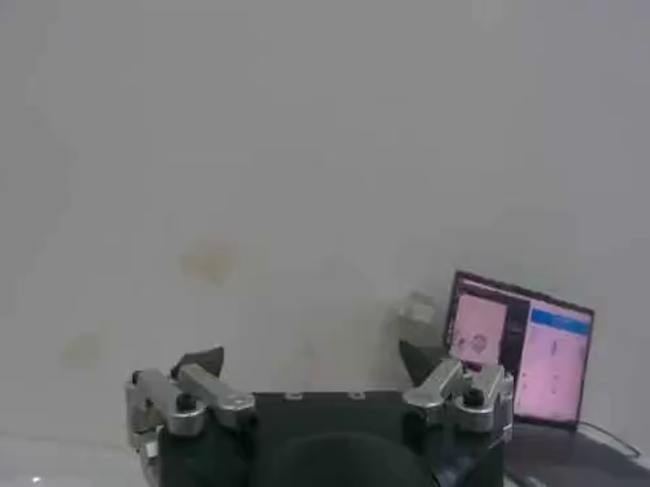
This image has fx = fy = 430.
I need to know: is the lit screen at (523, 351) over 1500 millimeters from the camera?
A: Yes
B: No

B

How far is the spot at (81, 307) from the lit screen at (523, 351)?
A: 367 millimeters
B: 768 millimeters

B

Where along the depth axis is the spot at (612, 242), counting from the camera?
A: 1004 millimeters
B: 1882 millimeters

A

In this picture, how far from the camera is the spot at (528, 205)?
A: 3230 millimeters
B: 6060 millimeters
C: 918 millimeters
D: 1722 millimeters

C

